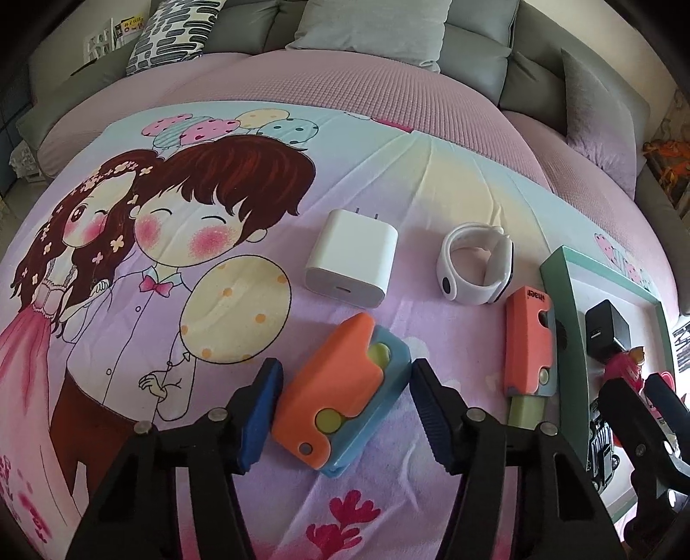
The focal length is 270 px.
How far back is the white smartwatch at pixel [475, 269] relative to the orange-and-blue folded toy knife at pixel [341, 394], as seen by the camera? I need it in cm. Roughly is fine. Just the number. 7
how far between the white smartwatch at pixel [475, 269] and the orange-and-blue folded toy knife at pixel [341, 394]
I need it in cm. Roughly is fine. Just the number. 13
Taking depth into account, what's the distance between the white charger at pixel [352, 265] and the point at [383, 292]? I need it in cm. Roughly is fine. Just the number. 2
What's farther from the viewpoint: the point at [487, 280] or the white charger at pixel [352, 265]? point at [487, 280]
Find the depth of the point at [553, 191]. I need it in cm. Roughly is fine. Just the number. 34
